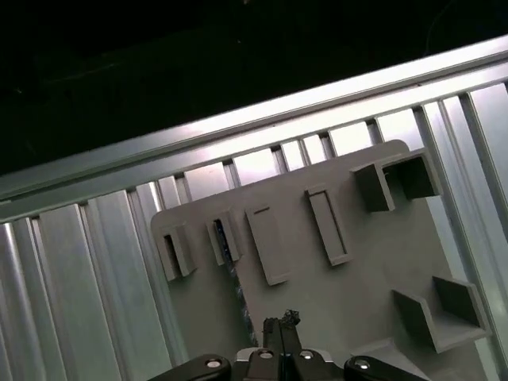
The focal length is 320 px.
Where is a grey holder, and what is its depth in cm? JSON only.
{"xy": [457, 321], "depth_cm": 21.1}
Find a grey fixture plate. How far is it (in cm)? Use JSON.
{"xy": [314, 254], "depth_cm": 23.6}
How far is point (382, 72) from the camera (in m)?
0.249
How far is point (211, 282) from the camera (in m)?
0.235
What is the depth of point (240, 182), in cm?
24.4
